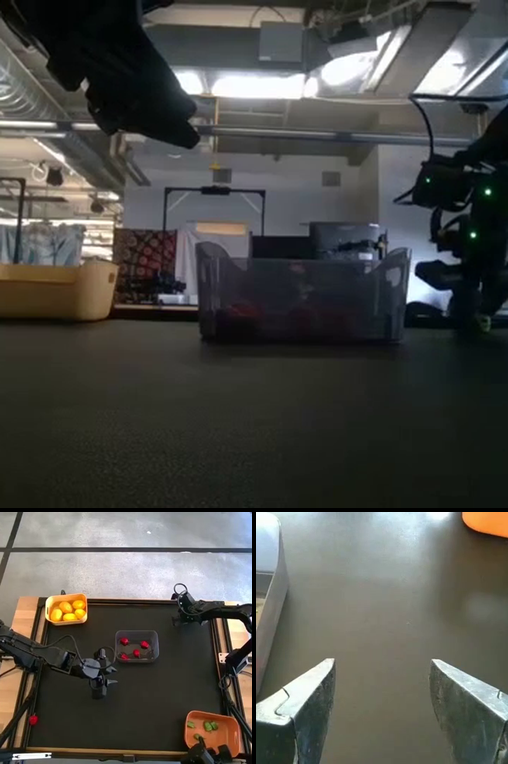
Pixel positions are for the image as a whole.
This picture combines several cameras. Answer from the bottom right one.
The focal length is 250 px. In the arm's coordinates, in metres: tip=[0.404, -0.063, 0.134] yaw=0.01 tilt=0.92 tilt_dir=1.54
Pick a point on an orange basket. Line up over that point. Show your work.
Orange basket: pixel (506, 513)
Going straight down, the gripper lands at: (363, 732)
Error right in the image ≈ 0.200 m
Error up in the image ≈ 0.277 m
Image right, in the arm's axes = (cos(yaw), sin(yaw)) = (cos(0.01), sin(0.01)) = (1.000, 0.010)
Image up, in the arm's axes = (-sin(yaw), cos(yaw)) = (-0.010, 1.000)
Move = error right × image right + error up × image up = 0.200 × (1.000, 0.010) + 0.277 × (-0.010, 1.000) = (0.197, 0.279) m
Target = tip + move = (0.404, -0.063) + (0.197, 0.279) = (0.601, 0.216) m
Length of the move = √(0.197² + 0.279²) = 0.342 m
Lined up before moving (within 0.02 m)? 0.342 ≥ 0.02, so no
